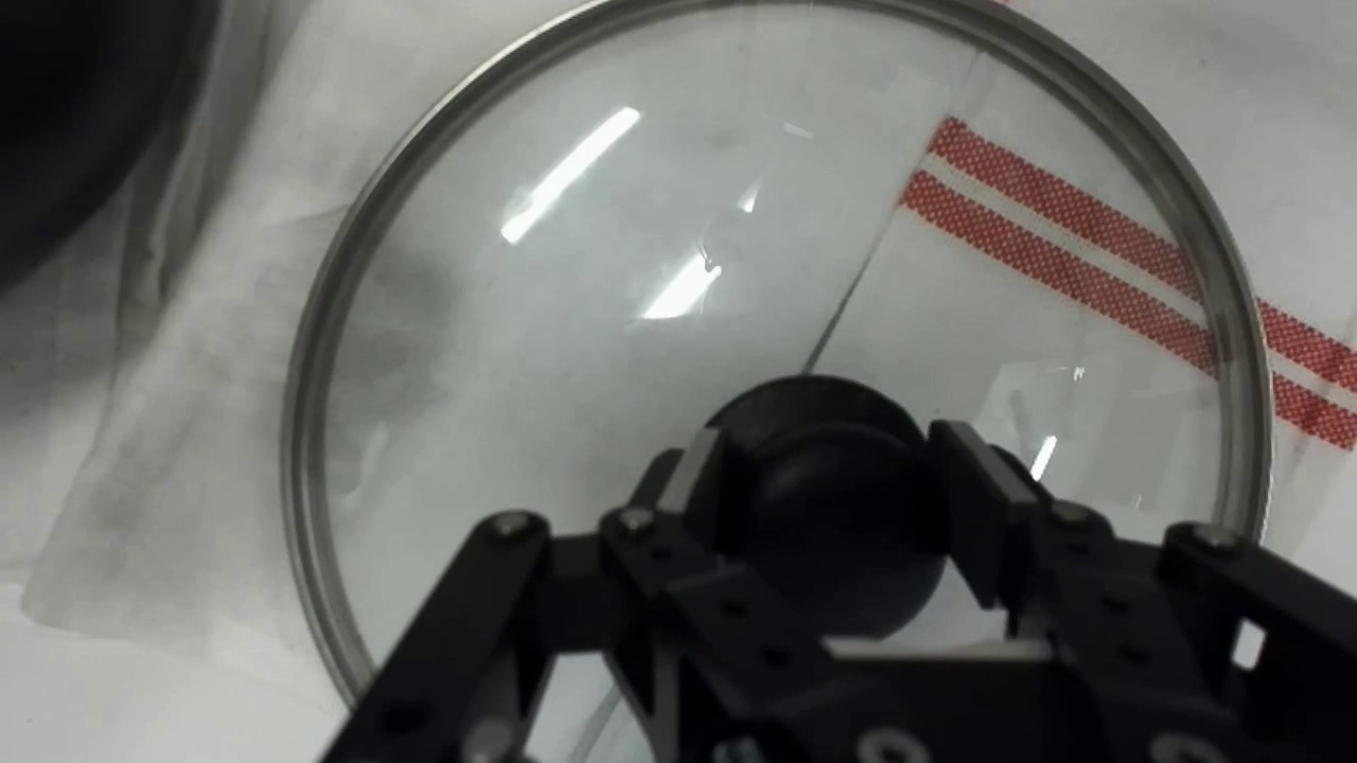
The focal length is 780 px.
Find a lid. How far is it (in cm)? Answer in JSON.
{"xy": [733, 194], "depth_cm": 20.1}
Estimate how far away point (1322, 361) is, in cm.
21.3
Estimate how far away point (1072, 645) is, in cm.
8.6
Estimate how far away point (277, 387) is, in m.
0.202
